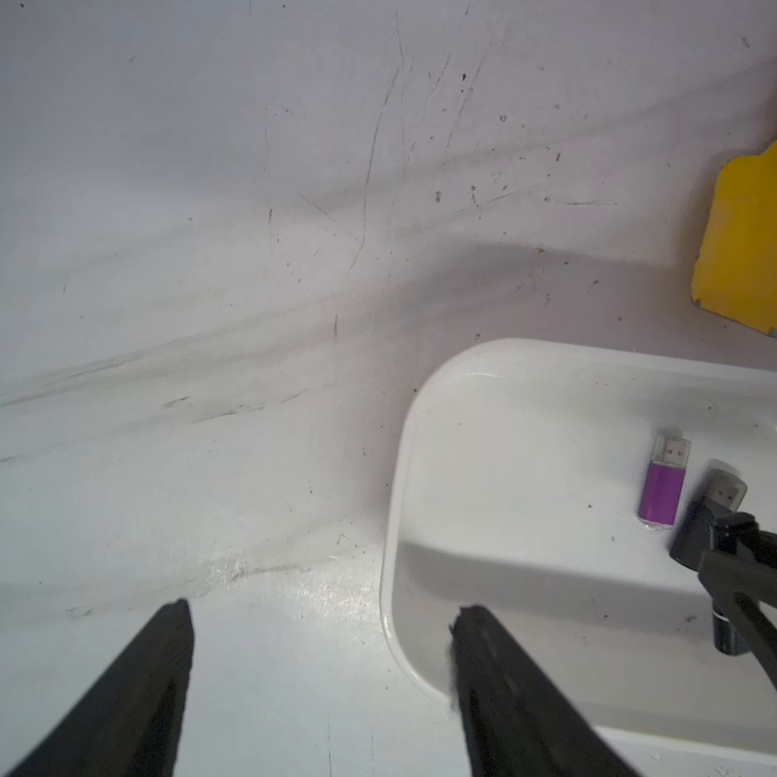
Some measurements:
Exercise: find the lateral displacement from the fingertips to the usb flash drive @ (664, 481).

right by 18.8 cm

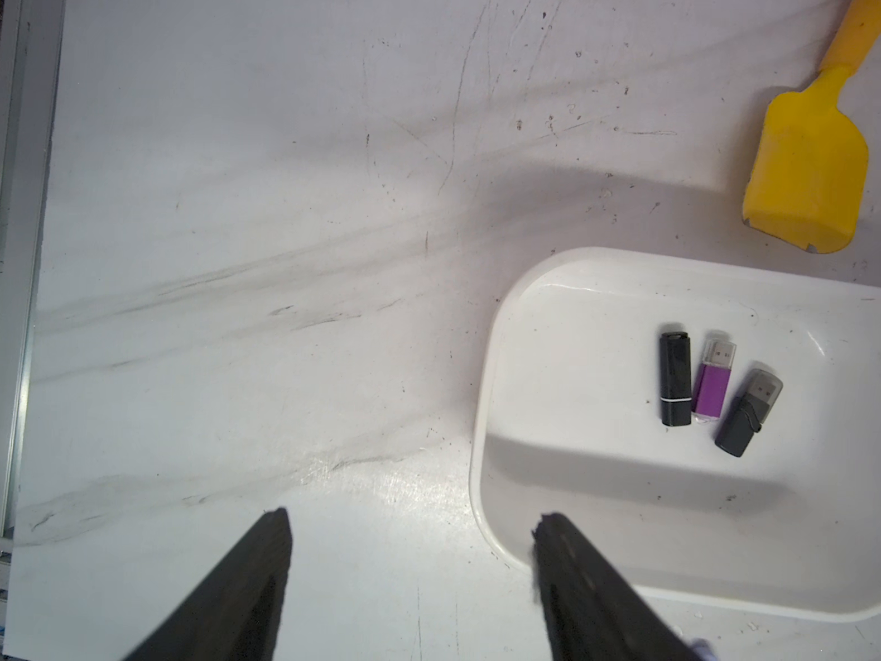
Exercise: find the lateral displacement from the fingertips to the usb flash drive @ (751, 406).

right by 21.5 cm

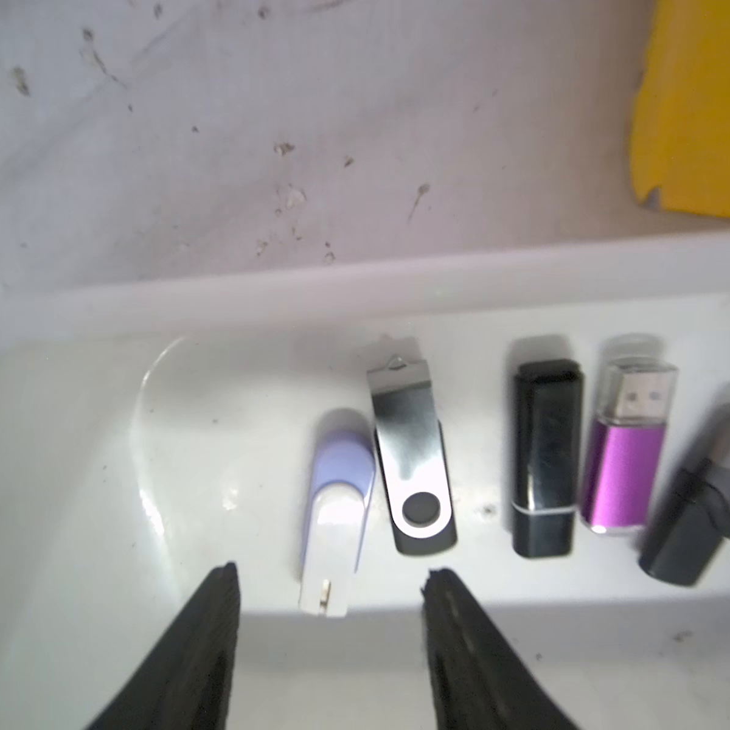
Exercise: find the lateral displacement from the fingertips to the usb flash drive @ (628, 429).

right by 7.9 cm

